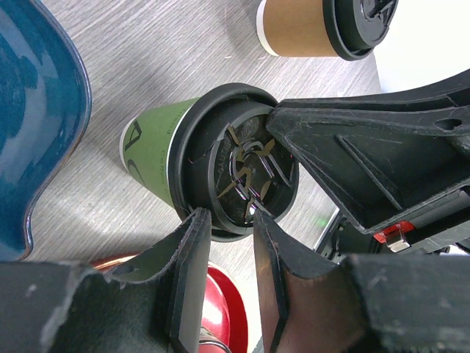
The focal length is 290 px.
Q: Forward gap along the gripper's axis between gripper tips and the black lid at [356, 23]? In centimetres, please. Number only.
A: 15.7
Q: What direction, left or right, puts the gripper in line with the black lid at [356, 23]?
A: right
